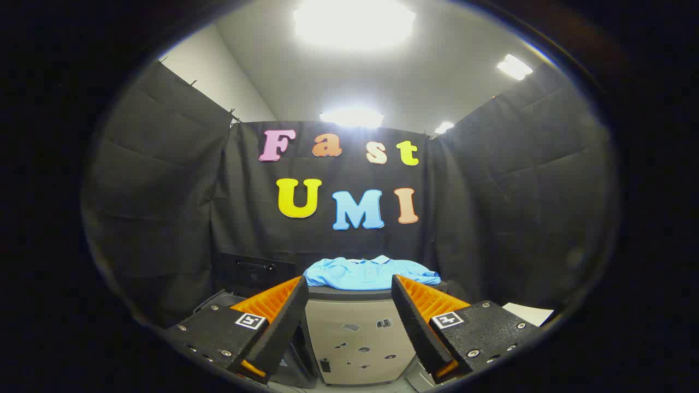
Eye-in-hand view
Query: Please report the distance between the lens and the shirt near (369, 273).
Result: It's about 50.1 centimeters away.
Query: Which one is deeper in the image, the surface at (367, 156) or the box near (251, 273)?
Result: The surface at (367, 156) is the more distant one.
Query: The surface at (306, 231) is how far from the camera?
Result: 116.2 centimeters from the camera.
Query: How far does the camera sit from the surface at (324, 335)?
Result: I'd estimate 33.2 centimeters.
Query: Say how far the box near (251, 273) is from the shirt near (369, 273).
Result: 46.8 centimeters
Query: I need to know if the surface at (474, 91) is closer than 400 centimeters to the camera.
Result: yes
